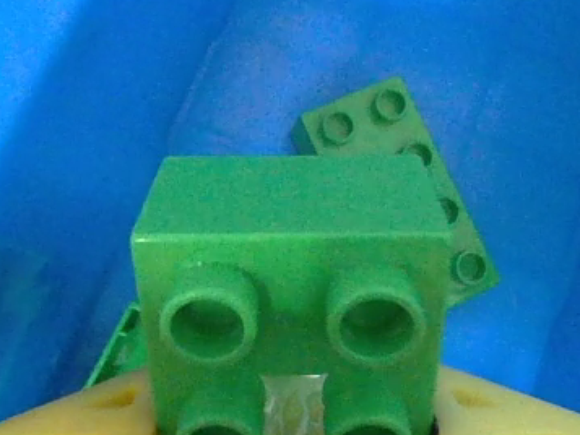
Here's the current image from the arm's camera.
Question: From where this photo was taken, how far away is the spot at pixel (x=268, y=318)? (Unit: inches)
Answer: 3 inches

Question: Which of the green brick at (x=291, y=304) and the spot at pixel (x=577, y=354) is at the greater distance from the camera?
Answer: the spot at pixel (x=577, y=354)

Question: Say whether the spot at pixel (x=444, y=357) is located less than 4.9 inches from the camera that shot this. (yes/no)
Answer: no

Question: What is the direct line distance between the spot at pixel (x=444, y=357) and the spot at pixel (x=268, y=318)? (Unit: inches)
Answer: 5 inches

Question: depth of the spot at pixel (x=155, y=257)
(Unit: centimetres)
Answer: 6 centimetres

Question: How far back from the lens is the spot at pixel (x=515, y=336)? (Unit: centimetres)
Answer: 19 centimetres

